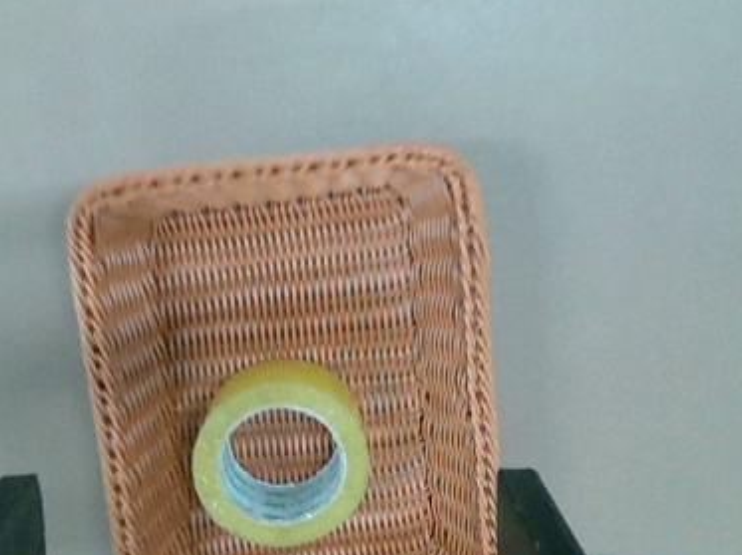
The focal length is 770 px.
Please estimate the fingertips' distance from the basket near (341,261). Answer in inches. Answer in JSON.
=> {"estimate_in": 13.7}
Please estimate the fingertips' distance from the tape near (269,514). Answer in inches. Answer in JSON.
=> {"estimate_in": 14.4}
